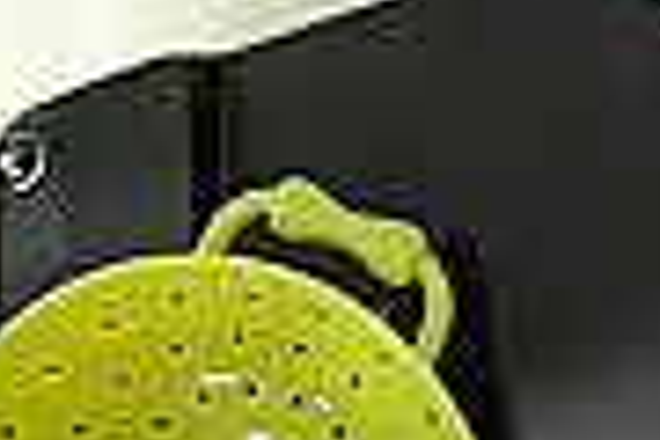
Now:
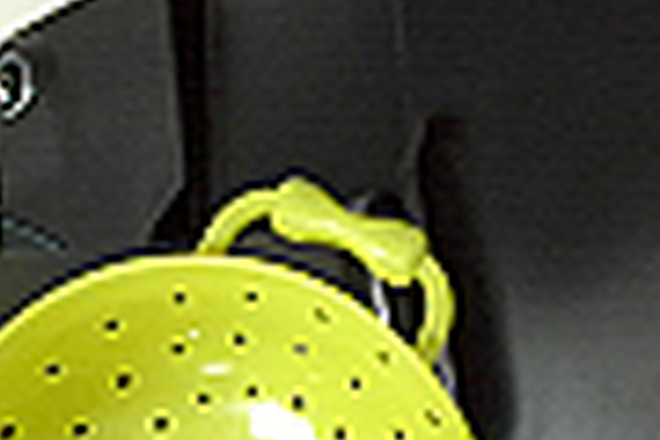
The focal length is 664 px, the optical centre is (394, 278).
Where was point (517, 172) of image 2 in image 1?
[534, 290]
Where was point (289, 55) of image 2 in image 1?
[305, 149]
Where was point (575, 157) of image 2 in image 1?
[595, 279]
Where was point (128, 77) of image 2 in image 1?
[141, 161]
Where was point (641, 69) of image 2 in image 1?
out of view
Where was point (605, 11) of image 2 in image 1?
[627, 134]
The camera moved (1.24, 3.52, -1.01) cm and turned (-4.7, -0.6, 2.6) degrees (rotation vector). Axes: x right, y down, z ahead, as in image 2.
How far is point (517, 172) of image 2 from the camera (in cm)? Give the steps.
Same point in image 1: (534, 290)
Lens distortion: small
Corrected for the turn = (534, 290) rotated by (4.7, 0.6, -2.6) degrees = (541, 229)
Parallax in y = 229 − 172 = 57 px
Pixels from centre = 229 − 278 = -49 px
Depth = (focal length × move down − pixels from centre × move ahead) ÷ parallax = (664 × 3.52 − (-49) × (-1.01)) ÷ 57 = (2337.28 − 49.49) ÷ 57 = 2287.79 ÷ 57 = 40.1 cm
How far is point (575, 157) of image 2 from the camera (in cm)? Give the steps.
Same point in image 1: (595, 279)
Lens distortion: small
Corrected for the turn = (595, 279) rotated by (4.7, 0.6, -2.6) degrees = (602, 215)
Parallax in y = 215 − 157 = 58 px
Pixels from centre = 215 − 278 = -63 px
Depth = (focal length × move down − pixels from centre × move ahead) ÷ parallax = (664 × 3.52 − (-63) × (-1.01)) ÷ 58 = (2337.28 − 63.63) ÷ 58 = 2273.65 ÷ 58 = 39.2 cm
